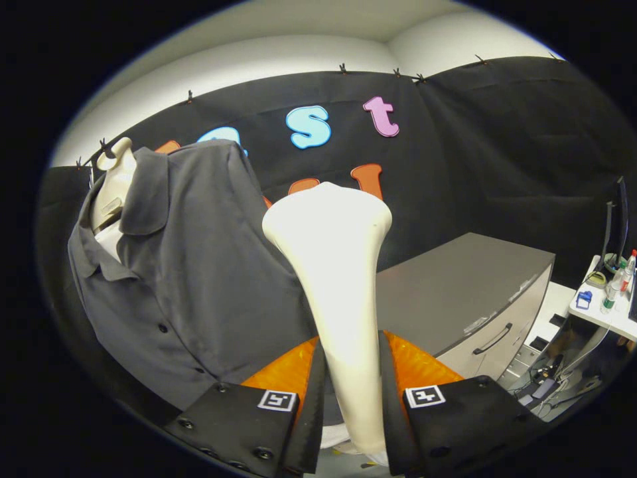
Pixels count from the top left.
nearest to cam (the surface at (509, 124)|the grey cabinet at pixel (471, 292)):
grey cabinet at pixel (471, 292)
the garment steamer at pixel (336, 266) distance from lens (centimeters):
11.7
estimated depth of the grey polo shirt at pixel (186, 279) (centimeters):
25.1
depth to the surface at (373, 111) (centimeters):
98.4
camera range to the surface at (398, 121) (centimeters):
103.4
